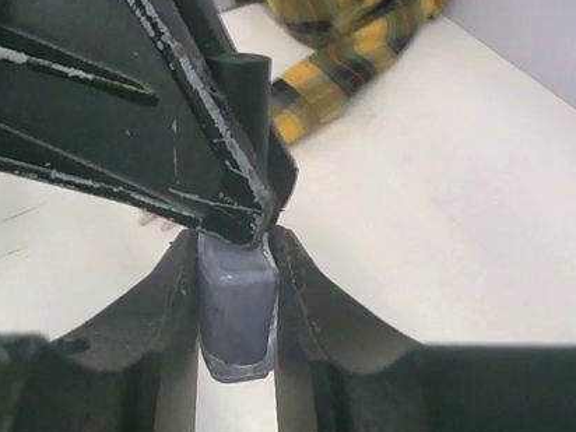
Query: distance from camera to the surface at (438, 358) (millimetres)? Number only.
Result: 43
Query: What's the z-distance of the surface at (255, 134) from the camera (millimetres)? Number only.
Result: 110
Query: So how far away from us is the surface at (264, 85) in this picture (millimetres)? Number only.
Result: 109
